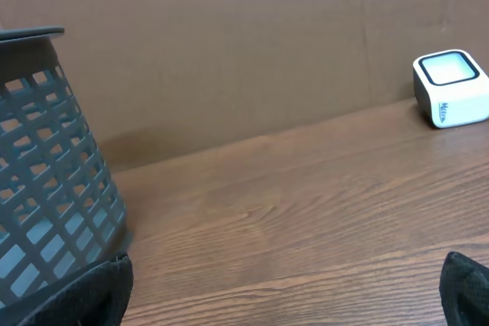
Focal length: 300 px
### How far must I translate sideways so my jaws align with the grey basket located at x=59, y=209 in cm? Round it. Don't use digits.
Twenty-three centimetres left

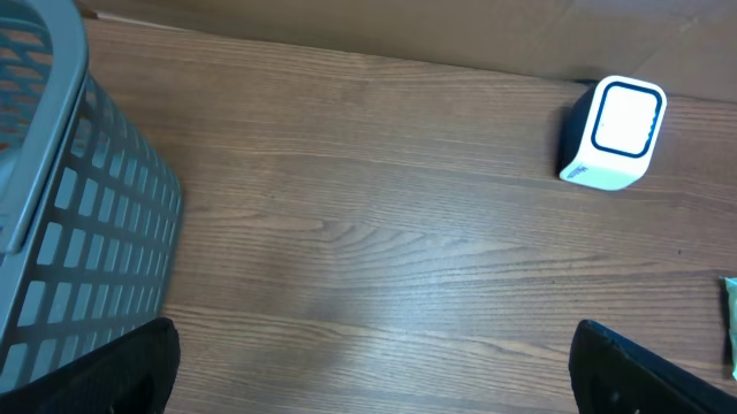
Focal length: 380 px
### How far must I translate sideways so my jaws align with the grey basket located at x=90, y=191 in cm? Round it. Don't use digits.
Twenty-one centimetres left

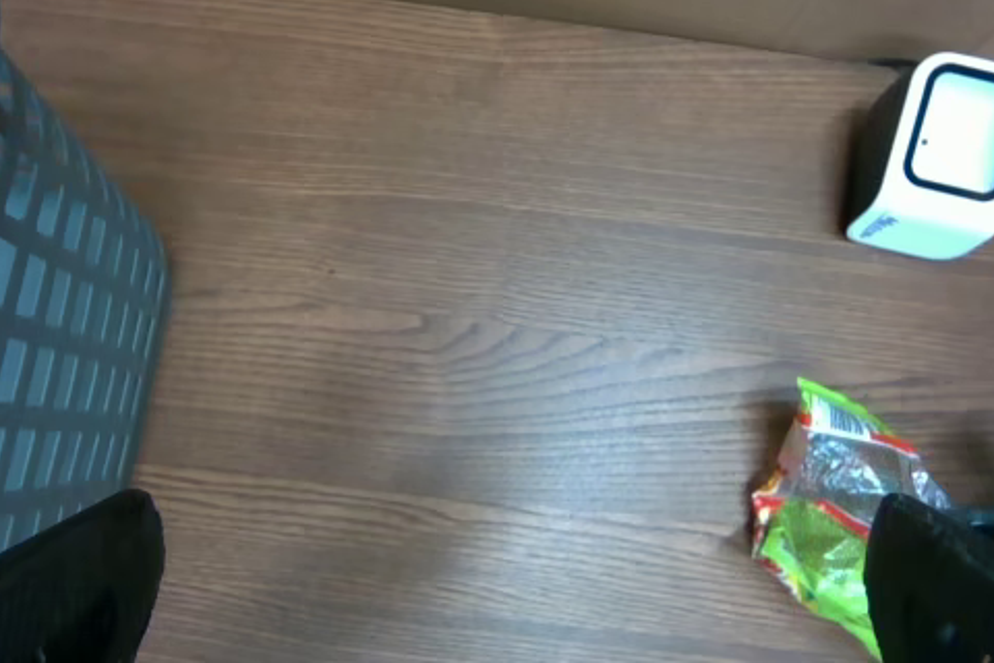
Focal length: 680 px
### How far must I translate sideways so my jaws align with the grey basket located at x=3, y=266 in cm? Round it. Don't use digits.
Twenty-one centimetres left

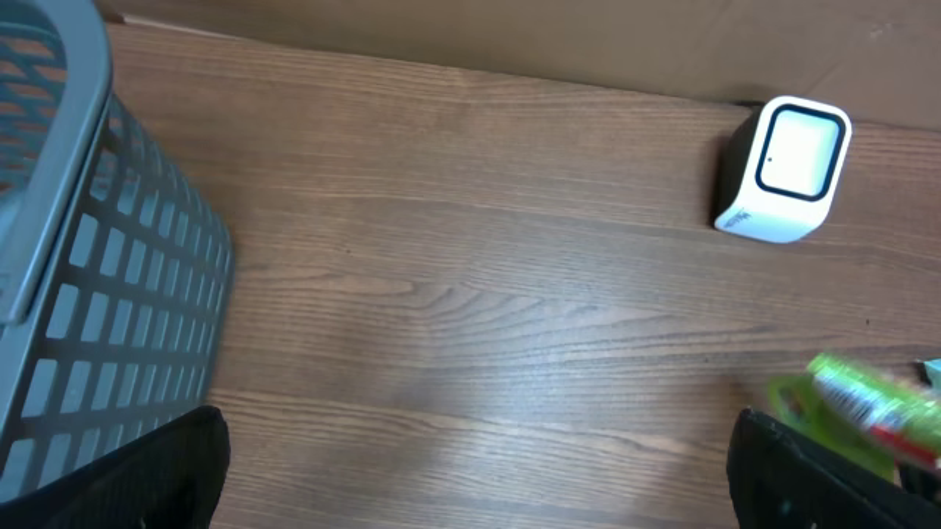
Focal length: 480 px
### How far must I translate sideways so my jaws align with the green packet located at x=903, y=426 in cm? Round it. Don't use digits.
Twenty-eight centimetres right

